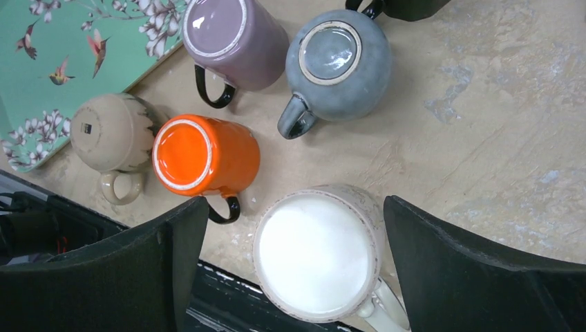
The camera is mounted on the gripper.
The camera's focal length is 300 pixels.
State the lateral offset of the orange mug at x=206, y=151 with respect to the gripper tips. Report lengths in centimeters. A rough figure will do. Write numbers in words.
left: nine centimetres
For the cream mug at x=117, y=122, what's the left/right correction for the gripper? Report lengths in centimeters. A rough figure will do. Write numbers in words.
left: twenty centimetres
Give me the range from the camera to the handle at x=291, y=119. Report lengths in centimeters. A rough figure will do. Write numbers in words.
twenty-eight centimetres
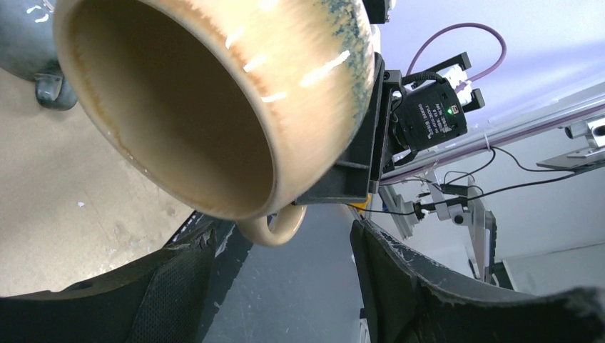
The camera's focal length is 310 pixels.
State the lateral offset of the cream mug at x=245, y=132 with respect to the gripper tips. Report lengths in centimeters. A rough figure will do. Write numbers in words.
left: two centimetres
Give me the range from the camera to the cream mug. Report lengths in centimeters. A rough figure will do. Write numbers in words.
thirteen centimetres
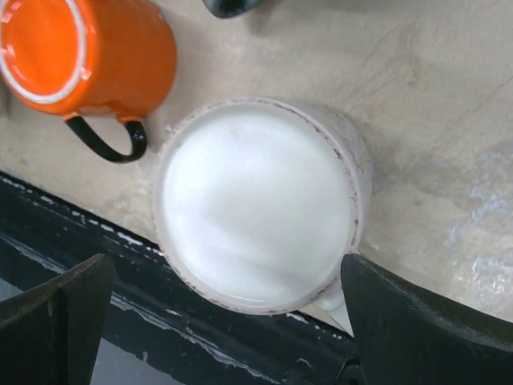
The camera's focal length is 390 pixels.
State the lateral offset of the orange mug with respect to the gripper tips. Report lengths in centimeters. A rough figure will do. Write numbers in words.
left: eight centimetres
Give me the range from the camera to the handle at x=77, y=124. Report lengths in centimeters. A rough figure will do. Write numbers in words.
twenty-four centimetres
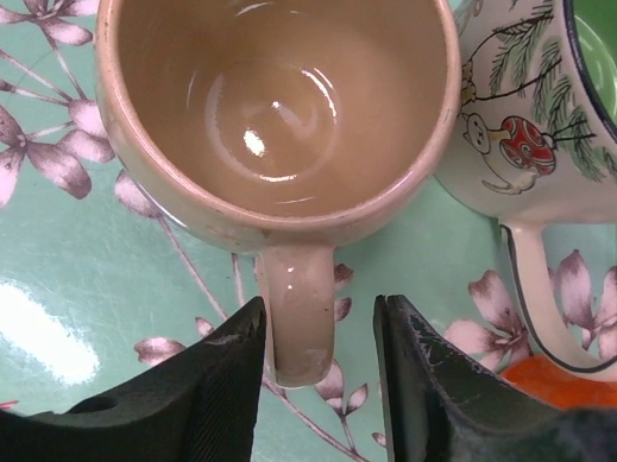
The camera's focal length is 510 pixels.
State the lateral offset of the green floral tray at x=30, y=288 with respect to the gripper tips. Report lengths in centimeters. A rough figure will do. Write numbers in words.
left: eleven centimetres
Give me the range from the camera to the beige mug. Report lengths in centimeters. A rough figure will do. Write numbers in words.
sixteen centimetres
